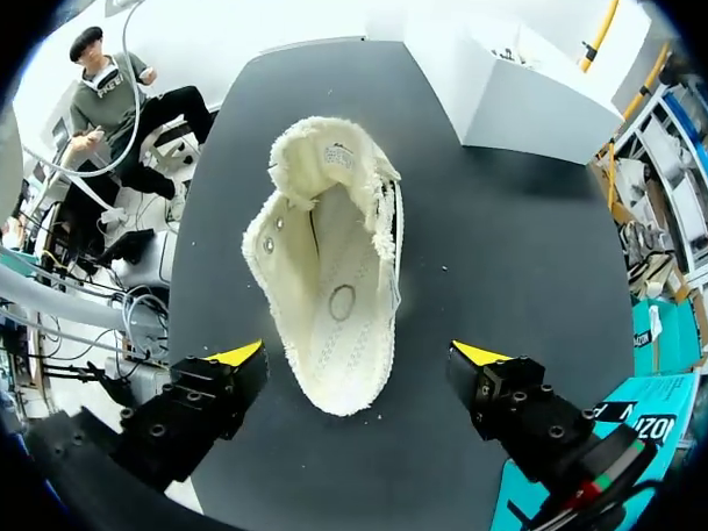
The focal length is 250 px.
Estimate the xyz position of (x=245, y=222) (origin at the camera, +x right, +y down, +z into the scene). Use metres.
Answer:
(-0.120, -0.047, 0.252)

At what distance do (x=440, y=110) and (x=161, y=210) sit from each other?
1.606 meters

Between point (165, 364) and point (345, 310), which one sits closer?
point (345, 310)

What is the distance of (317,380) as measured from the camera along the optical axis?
0.188m

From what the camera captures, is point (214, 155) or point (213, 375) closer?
point (213, 375)

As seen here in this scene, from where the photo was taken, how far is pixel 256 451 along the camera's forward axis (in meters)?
0.182

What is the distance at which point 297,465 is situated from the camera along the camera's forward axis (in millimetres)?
178

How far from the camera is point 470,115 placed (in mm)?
232

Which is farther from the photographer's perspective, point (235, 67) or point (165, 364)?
point (235, 67)

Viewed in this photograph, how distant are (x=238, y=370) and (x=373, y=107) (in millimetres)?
352

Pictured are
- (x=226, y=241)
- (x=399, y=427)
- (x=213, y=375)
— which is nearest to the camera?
(x=213, y=375)

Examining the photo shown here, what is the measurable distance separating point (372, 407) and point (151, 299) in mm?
1012

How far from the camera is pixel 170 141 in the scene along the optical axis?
1.323 m

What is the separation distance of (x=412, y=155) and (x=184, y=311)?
0.324 metres

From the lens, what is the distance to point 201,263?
9.48 inches

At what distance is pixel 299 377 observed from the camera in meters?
0.161

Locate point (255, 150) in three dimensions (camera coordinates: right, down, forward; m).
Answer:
(-0.133, -0.154, 0.284)

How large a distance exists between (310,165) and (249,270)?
0.444 ft

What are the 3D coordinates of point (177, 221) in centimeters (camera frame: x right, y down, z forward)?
(-101.8, -24.8, 112.8)

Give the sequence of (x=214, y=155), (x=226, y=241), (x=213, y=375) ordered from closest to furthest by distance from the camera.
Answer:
1. (x=213, y=375)
2. (x=226, y=241)
3. (x=214, y=155)

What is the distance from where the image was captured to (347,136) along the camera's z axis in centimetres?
12.8

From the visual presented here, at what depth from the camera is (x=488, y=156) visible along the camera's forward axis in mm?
268

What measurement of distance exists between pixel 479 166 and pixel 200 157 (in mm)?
396
